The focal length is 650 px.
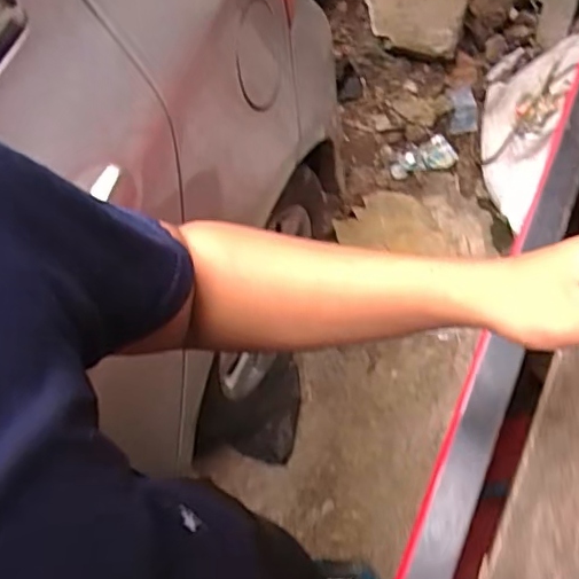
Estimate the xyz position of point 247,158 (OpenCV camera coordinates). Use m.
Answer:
(-0.062, -0.237, 1.198)

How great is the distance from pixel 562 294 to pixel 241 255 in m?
0.208

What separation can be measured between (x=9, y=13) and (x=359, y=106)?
1.198 meters

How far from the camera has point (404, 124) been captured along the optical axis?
159.9 centimetres

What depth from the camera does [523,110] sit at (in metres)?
1.334

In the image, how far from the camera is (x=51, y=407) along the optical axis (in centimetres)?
24.6

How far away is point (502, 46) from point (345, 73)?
42.3 cm

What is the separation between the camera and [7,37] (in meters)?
0.614

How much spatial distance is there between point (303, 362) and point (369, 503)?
340mm

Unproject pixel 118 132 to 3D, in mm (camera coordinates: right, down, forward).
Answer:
(-159, -157, 687)

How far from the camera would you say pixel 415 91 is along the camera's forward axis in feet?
5.355

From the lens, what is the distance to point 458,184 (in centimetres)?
150.4

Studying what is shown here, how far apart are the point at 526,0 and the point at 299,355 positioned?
1008mm

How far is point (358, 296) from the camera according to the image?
0.395 m

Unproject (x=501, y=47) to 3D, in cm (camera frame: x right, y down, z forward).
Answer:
(54.4, -61.6, 155.3)

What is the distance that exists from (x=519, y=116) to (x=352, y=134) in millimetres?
468

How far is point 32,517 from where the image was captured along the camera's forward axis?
228mm

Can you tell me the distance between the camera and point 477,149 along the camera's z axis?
1.498m
